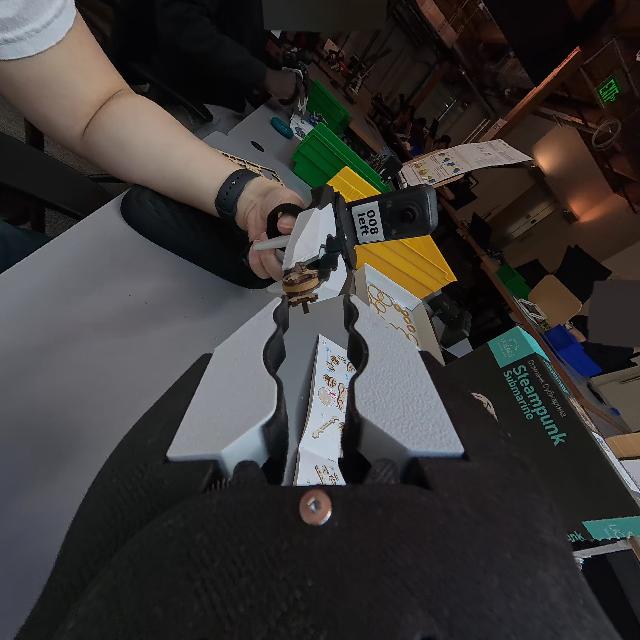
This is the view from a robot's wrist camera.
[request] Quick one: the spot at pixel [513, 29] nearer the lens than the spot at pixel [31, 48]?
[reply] No.
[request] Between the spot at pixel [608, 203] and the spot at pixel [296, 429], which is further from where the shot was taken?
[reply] The spot at pixel [608, 203].
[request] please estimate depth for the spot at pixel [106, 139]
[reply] 0.27 meters.
